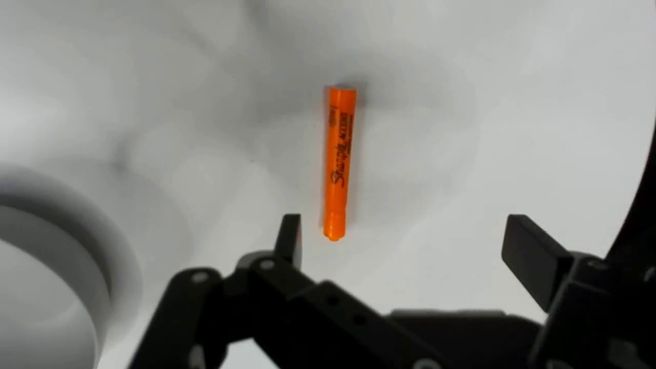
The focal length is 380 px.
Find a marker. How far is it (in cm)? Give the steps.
Position in the image: (340, 159)
Endpoints: (325, 163), (350, 164)
Apparent size = √((350 − 325)² + (164 − 163)²) = 25 px
Real size ≈ 1.8 cm
Distance = focal length × real size / apparent size = 380 × 1.8 / 25 = 27.4 cm
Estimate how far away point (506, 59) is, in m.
0.26
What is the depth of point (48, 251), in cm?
23.5
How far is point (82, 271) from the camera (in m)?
0.25
